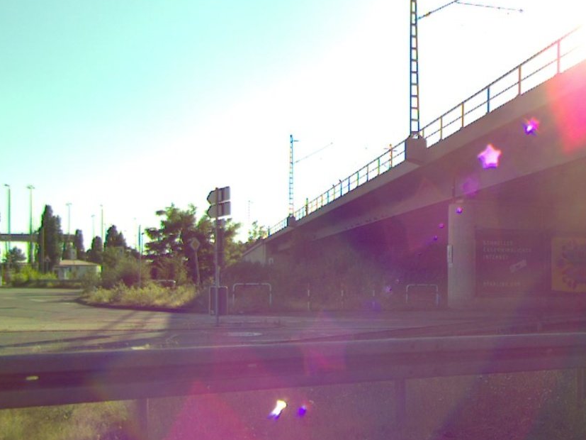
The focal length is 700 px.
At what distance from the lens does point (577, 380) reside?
6.90m

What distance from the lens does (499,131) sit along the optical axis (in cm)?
2478

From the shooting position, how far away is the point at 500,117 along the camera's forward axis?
71.5 ft

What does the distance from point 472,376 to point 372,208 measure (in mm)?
41182

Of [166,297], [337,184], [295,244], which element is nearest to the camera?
[166,297]

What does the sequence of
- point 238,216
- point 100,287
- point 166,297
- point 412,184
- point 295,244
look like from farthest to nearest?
1. point 295,244
2. point 238,216
3. point 412,184
4. point 100,287
5. point 166,297

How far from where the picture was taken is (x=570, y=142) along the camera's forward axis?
2138 cm

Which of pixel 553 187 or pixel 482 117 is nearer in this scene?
pixel 482 117

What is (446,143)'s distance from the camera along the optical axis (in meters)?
27.0

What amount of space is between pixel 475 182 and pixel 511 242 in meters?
3.63

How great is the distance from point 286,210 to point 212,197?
5284 cm

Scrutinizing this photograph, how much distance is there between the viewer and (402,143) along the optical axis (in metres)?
29.9

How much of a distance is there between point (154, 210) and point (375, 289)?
28.1 metres

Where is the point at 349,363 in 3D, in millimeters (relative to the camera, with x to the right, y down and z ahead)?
(414, 993, 4992)

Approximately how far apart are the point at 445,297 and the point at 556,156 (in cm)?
970

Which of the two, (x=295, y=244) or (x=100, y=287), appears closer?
(x=100, y=287)

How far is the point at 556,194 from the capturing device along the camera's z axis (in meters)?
31.8

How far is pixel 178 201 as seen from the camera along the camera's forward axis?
57.2 m

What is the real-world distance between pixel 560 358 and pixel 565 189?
2707 cm

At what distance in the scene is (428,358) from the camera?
526 centimetres

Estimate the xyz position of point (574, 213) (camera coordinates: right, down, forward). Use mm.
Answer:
(13229, -378, 31405)

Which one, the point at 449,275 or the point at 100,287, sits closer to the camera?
the point at 449,275

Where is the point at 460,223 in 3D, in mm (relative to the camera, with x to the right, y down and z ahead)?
(7293, 91, 29816)
